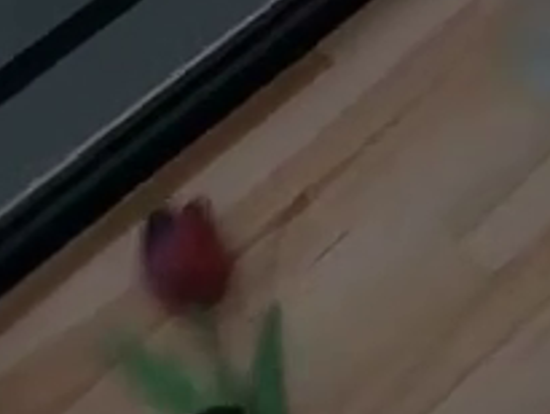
Q1. Which has the larger distance to the camera, the surface at (393, 141) or the surface at (41, 79)? Reply in plain English.
A1. Farther: the surface at (41, 79)

Q2. Kindly provide the distance between the surface at (277, 391) and the surface at (470, 165). Report lengths in metres. Reply in plain English.
A2. 0.134 metres or so.

Q3. Which of these two is further from the camera: the surface at (277, 391), the surface at (95, 224)? Reply in plain English.
A3. The more distant is the surface at (95, 224).

Q4. From this vantage point, how far off is the surface at (462, 100) (metres)? Reply in plain English.
A4. Its depth is about 0.414 metres.

Q5. Depth to the surface at (481, 288), please. Report lengths in metres. Reply in plain English.
A5. It's about 0.362 metres away.

Q6. Please report the distance between the lens and the surface at (470, 165). Report lengths in metres. Reply in plain English.
A6. Close to 0.395 metres.

